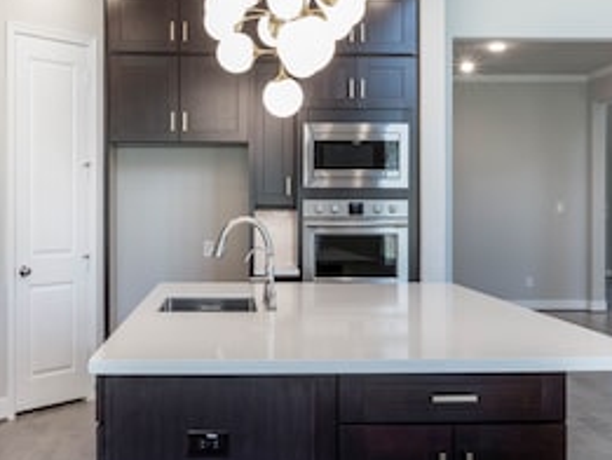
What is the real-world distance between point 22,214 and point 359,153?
7.10 ft

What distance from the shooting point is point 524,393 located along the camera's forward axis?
262 cm

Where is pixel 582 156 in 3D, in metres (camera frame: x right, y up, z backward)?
(2.91, 0.80, -9.86)

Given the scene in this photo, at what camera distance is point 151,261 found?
20.9ft

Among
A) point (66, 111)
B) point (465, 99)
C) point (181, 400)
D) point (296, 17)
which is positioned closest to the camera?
point (181, 400)

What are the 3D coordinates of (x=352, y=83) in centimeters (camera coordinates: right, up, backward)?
(30, 96, -589)

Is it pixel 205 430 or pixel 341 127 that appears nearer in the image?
pixel 205 430

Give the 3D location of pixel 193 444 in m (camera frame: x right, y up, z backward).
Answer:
(-0.31, -0.58, -2.52)

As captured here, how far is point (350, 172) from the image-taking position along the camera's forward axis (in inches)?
231

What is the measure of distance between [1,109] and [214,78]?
1.47 metres

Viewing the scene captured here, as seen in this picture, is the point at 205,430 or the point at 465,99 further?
the point at 465,99

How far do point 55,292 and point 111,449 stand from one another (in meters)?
3.10

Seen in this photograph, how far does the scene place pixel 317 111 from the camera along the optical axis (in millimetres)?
5862

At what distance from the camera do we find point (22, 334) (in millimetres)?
5206

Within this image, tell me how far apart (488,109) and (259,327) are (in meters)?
7.31

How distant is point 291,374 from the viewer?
2523mm

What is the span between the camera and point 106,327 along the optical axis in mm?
5966

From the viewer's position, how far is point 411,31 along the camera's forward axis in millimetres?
5939

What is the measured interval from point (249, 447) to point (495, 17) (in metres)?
4.70

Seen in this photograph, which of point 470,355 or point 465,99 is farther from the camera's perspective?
point 465,99

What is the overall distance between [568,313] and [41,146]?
20.7 ft

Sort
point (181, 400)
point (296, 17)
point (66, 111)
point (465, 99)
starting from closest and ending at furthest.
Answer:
point (181, 400)
point (296, 17)
point (66, 111)
point (465, 99)

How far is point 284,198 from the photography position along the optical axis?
593 cm
